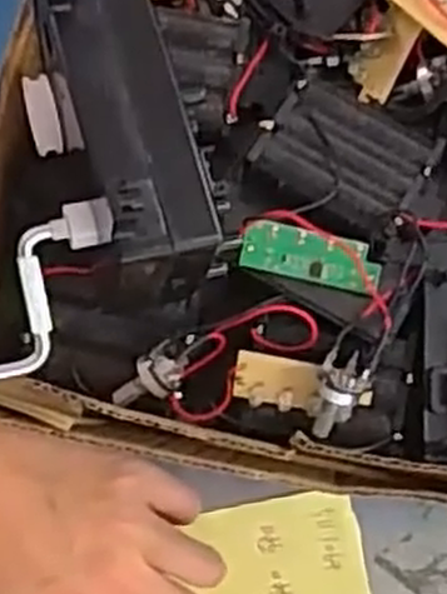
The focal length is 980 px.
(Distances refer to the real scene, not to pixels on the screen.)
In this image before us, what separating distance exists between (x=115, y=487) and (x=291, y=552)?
0.102m

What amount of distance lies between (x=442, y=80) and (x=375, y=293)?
83 mm

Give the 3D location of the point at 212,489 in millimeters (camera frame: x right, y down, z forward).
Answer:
(-5, 91, 462)

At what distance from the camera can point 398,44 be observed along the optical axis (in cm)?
36.5

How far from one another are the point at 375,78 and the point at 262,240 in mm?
84

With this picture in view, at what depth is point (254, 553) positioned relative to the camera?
0.453 metres

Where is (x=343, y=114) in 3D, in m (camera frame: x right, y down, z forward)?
(0.043, -0.065, 0.352)

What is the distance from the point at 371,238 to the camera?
33.7 centimetres

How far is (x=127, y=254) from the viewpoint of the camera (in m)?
0.283

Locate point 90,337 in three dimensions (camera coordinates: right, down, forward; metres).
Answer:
(-0.047, 0.015, 0.361)

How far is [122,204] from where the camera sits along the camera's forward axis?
276 millimetres

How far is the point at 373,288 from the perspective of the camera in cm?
33.6

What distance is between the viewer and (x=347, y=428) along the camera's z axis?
343 millimetres

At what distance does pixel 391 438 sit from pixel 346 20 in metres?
0.156

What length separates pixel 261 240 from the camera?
0.338 m

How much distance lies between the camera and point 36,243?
30.8cm
